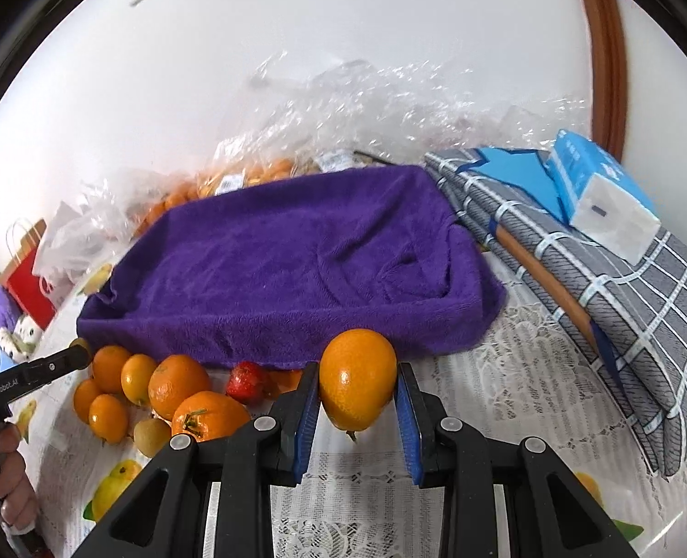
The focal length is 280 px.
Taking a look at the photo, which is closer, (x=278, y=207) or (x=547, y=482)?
(x=547, y=482)

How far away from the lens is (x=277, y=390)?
146mm

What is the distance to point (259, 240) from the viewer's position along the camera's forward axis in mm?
267

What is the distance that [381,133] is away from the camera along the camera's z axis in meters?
0.34

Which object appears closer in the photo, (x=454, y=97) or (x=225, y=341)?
(x=225, y=341)

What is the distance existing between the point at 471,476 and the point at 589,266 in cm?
14.0

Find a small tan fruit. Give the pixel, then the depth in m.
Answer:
[151,437], 0.110 m

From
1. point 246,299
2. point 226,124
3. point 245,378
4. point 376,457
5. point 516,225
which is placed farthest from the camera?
point 226,124

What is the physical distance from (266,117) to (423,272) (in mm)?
365

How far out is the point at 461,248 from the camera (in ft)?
0.52

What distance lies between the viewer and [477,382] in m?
0.13

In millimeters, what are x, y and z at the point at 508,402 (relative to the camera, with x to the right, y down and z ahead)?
(83, 61, 115)

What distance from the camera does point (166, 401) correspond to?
0.390 feet

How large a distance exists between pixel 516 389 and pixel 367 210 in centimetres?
20.0

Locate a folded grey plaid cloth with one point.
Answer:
(627, 317)

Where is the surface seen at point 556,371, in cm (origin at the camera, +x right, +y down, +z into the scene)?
(11.9, 5.0, 11.9)

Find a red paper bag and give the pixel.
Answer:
[30, 284]

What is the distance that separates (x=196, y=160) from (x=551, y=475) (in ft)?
1.91

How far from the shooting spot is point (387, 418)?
4.91 inches

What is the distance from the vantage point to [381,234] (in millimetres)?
232

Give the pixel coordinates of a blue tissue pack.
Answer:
[600, 188]

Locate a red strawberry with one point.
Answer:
[246,383]
